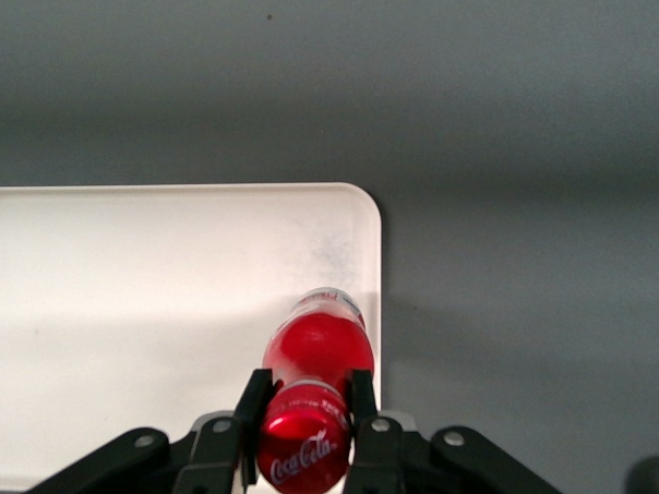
Query: At what distance from the camera does the tray located at x=143, y=315 appear? No need to be exact. Write missing for anything that's not in the picture.
Result: 369 mm
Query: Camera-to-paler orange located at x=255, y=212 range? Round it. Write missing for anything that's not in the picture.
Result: missing
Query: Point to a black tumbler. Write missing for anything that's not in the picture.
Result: missing
Query: If you stretched a string from the point at x=298, y=110 straight to the coke bottle located at x=318, y=352, how long would it be? No need to be exact. Write missing for anything that's not in the picture.
Result: 261 mm
